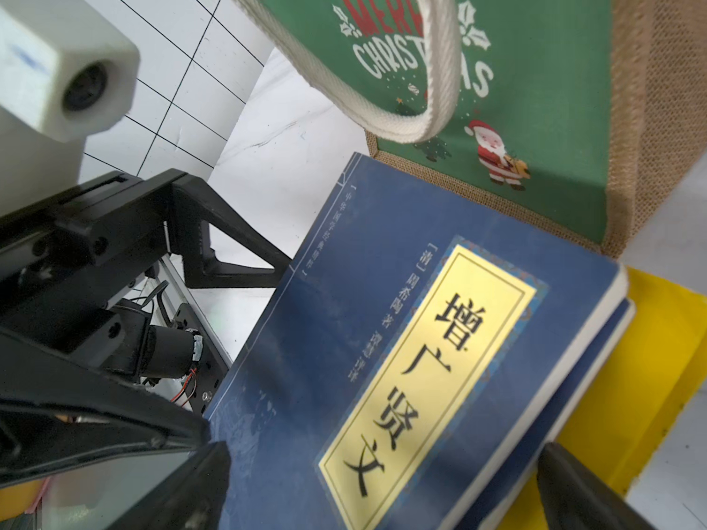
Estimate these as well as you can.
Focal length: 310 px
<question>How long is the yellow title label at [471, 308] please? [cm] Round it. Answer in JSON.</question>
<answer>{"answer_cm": 9}</answer>
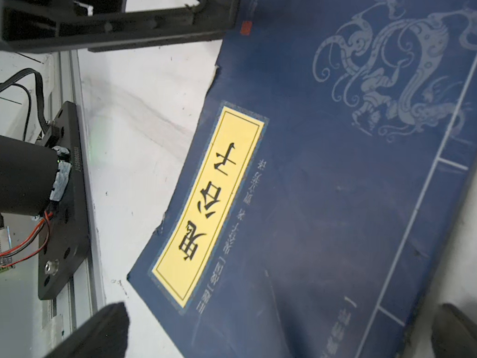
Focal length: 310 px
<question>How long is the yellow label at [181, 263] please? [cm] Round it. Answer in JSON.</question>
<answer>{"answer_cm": 10}</answer>
